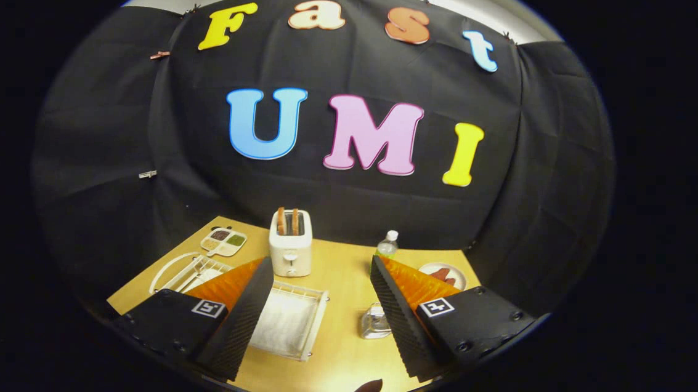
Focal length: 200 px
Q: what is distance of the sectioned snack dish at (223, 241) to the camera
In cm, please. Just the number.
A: 63.6
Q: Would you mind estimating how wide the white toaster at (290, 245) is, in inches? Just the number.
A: 4.6
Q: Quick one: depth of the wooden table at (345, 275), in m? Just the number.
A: 0.574
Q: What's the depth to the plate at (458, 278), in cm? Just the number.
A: 51.1
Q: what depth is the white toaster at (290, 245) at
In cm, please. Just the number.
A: 50.1
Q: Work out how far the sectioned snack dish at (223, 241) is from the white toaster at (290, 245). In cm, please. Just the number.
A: 31.6
